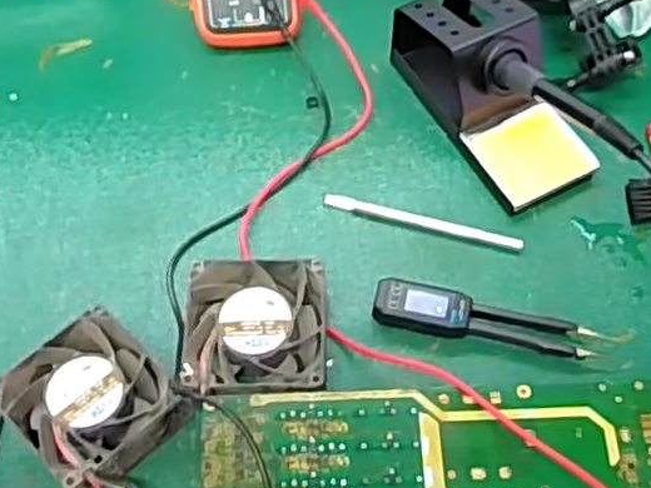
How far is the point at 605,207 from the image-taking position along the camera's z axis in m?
0.56

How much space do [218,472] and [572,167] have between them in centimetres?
31.2

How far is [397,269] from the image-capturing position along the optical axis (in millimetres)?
532

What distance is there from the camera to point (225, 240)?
1.777 feet

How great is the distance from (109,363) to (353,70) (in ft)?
0.93

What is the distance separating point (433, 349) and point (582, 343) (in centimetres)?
9.2

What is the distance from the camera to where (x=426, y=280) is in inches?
20.75

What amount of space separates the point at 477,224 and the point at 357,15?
0.20 metres

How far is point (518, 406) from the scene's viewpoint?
0.44 meters

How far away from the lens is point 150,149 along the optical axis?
0.58 m

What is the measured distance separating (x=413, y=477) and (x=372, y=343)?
0.10 metres

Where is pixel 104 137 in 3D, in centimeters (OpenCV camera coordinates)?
(-15.5, -7.4, 59.1)

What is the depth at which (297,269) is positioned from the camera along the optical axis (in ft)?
1.60

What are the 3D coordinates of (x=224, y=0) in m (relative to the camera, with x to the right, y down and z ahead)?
(-0.072, -0.174, 0.613)

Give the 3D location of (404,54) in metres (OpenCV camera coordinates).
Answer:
(0.059, -0.136, 0.611)

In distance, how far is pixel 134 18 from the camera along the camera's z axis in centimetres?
65.1

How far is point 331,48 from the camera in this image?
0.62 metres
